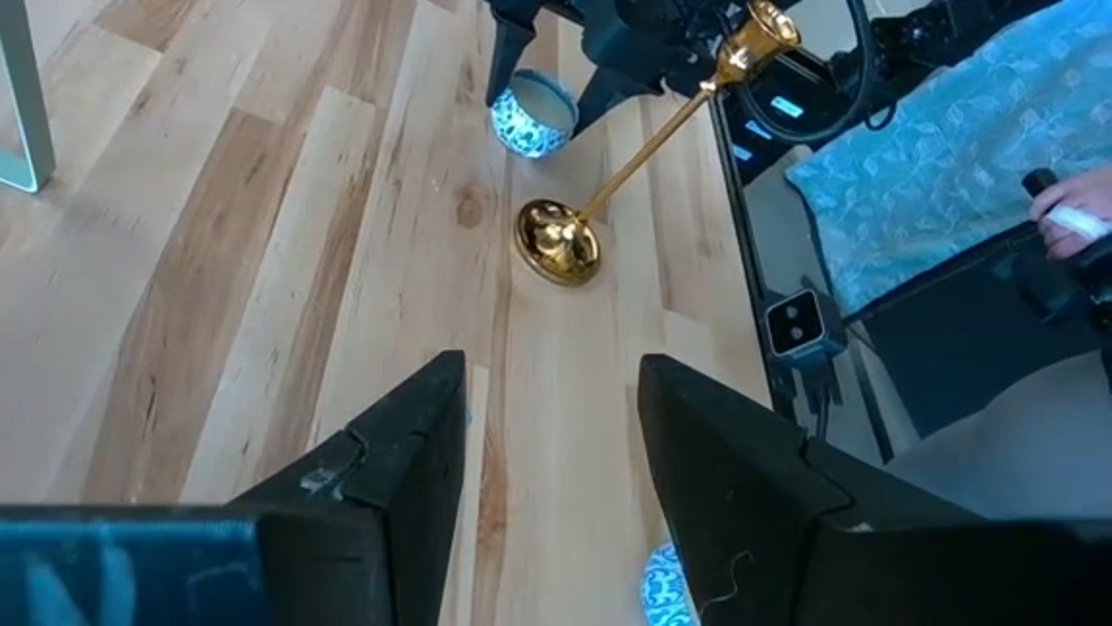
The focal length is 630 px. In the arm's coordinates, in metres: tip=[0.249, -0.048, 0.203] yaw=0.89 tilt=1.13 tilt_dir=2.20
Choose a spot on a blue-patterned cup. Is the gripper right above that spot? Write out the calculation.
Blue-patterned cup: pixel (535, 113)
Going straight down, the gripper lands: below the picture
Offset right in the picture ~ 0.091 m
Offset up in the picture ~ 0.325 m
Picture right, in the arm's axes = (cos(yaw), sin(yaw)) = (cos(0.89), sin(0.89)) = (0.629, 0.777)
Picture up, in the arm's axes = (-sin(yaw), cos(yaw)) = (-0.777, 0.629)
Move = offset right * picture right + offset up * picture up = 0.091 * (0.629, 0.777) + 0.325 * (-0.777, 0.629) = (-0.195, 0.275) m
New position = tip + move = (0.249, -0.048) + (-0.195, 0.275) = (0.054, 0.227) m
Length of the move = sqrt((-0.195)**2 + 0.275**2) = 0.337 m
Lined up (within 0.02 m)? 0.337 >= 0.02, so no
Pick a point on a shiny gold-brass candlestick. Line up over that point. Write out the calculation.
Shiny gold-brass candlestick: pixel (556, 240)
Going straight down, the gripper lands: below the picture
Offset right in the picture ~ 0.123 m
Offset up in the picture ~ 0.241 m
Picture right, in the arm's axes = (cos(yaw), sin(yaw)) = (cos(0.89), sin(0.89)) = (0.629, 0.777)
Picture up, in the arm's axes = (-sin(yaw), cos(yaw)) = (-0.777, 0.629)
Move = offset right * picture right + offset up * picture up = 0.123 * (0.629, 0.777) + 0.241 * (-0.777, 0.629) = (-0.110, 0.247) m
New position = tip + move = (0.249, -0.048) + (-0.110, 0.247) = (0.139, 0.199) m
Length of the move = sqrt((-0.110)**2 + 0.247**2) = 0.270 m
Lined up already (within 0.02 m)? 0.270 >= 0.02, so no
